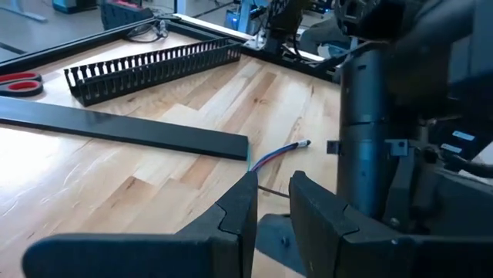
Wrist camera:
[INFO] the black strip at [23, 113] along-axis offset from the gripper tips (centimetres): 25
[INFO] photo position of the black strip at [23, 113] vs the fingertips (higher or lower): higher
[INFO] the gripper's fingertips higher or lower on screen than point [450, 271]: higher
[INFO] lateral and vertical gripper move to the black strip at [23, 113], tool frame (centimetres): left: 34, down: 3
